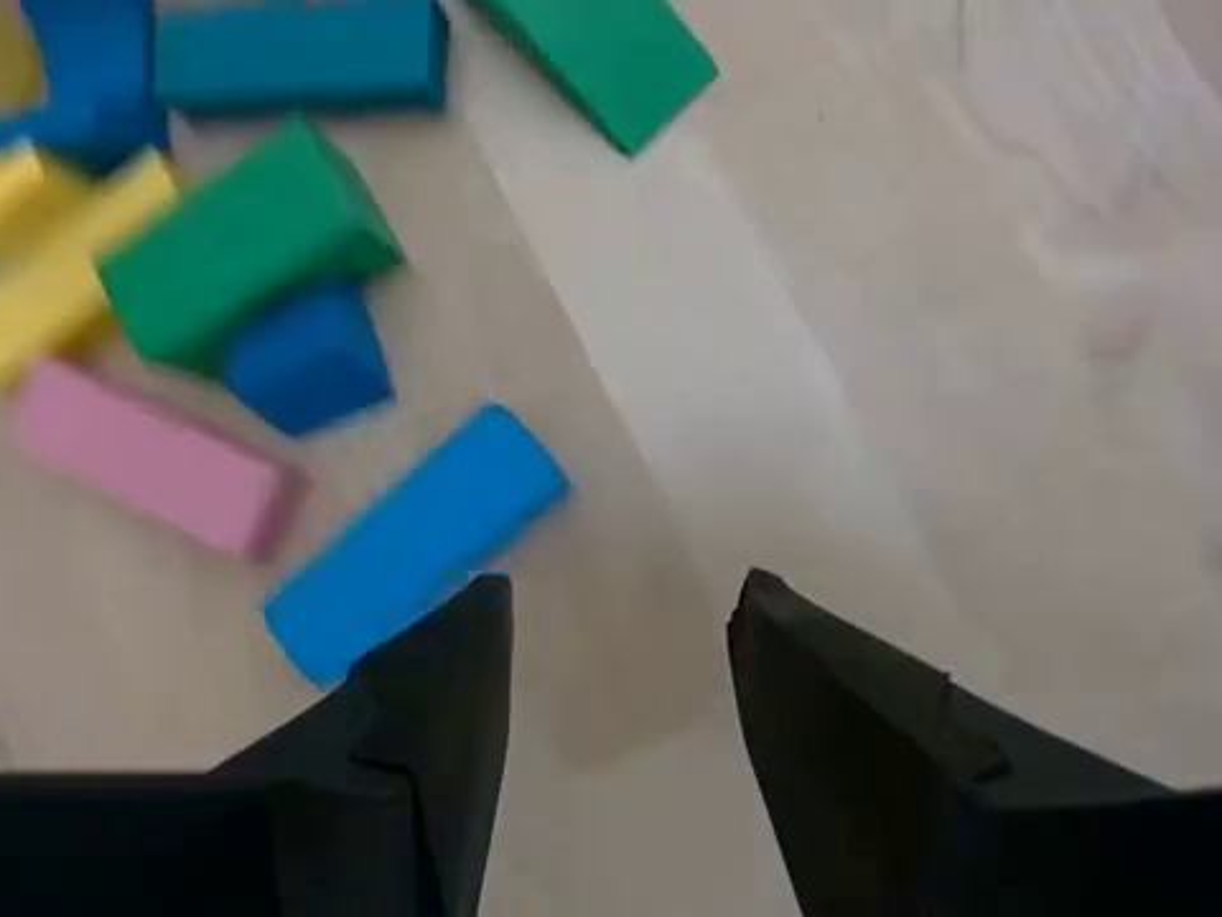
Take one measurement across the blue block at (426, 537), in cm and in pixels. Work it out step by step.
True size ~ 7.5 cm
Edge pixels: (291, 659), (536, 439)
Size in the image = sqrt((536 - 291)**2 + (659 - 439)**2) = 329 px
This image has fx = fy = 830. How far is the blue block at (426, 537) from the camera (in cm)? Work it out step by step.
Distance = focal length * true size / size in the image = 830 * 7.5 / 329 = 18.9 cm
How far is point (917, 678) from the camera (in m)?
0.076
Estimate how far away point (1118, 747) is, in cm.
16.8
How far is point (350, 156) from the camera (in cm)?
20.7
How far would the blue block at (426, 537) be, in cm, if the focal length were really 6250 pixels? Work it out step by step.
Distance = focal length * true size / size in the image = 6250 * 7.5 / 329 = 142.5 cm
